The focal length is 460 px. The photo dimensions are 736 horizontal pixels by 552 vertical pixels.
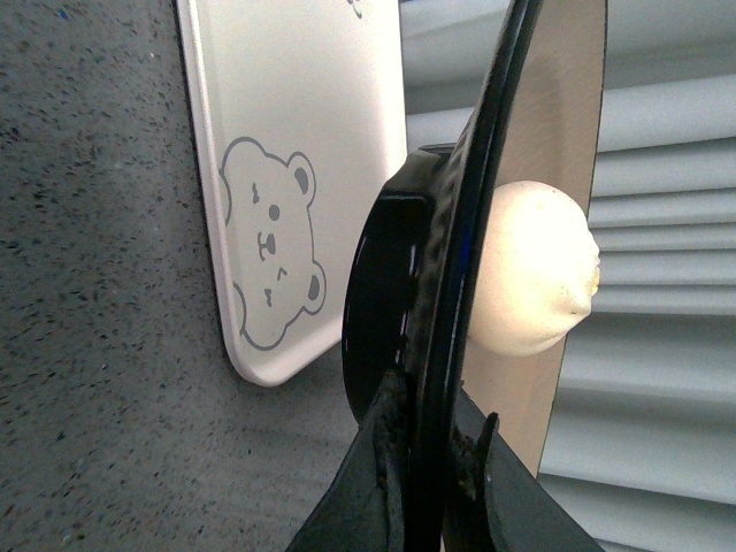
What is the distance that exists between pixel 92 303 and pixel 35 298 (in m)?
0.02

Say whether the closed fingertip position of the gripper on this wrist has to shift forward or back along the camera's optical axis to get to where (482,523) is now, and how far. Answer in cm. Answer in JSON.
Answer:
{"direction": "back", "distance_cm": 3.6}

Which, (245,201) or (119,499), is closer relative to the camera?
(119,499)

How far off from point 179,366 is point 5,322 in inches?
2.82

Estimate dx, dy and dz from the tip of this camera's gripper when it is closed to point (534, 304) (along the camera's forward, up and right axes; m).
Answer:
(0.031, 0.016, 0.040)

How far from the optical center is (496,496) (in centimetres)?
6.4

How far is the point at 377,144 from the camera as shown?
40.4cm

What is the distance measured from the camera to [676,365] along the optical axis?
434 mm

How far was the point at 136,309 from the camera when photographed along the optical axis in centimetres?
17.4

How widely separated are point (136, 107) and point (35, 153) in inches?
1.80

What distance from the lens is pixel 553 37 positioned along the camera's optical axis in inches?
5.13

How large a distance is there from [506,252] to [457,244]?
0.212 feet

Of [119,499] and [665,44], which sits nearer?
[119,499]

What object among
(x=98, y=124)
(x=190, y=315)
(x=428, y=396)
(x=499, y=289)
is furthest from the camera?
(x=190, y=315)

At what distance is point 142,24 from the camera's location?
0.18m

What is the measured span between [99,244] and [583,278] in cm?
16.0

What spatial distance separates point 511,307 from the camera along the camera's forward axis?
0.13 metres

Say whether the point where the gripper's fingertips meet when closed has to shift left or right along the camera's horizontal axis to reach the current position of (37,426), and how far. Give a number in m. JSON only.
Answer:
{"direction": "left", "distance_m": 0.110}

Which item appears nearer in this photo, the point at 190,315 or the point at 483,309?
the point at 483,309

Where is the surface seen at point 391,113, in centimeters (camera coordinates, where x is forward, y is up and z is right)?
(43.2, 16.0, 2.2)

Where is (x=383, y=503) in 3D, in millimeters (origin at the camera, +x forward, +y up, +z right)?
(64, -31, 2)

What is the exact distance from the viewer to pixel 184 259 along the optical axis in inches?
7.77

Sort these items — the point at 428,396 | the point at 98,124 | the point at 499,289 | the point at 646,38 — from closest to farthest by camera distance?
the point at 428,396
the point at 499,289
the point at 98,124
the point at 646,38

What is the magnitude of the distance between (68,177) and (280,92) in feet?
0.46

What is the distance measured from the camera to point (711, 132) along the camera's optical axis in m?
0.37

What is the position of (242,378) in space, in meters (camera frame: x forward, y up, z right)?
(0.234, -0.050, -0.065)

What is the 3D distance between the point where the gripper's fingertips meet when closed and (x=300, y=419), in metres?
0.20
